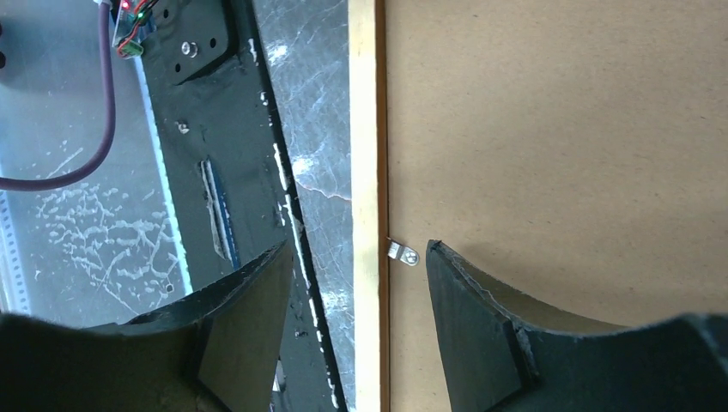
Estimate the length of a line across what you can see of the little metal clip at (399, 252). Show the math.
Physical size ≈ 1.7 cm
Edges: (389, 247), (418, 261)
Size in the image = √((418 - 389)² + (261 - 247)²) = 32 px
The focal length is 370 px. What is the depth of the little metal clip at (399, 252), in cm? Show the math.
Distance = focal length × physical size / size in the image = 370 × 1.7 / 32 = 19.7 cm
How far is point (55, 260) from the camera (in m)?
0.41
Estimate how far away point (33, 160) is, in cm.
42.0
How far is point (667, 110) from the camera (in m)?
0.13
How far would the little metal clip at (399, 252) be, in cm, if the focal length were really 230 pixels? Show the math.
Distance = focal length × physical size / size in the image = 230 × 1.7 / 32 = 12.2 cm
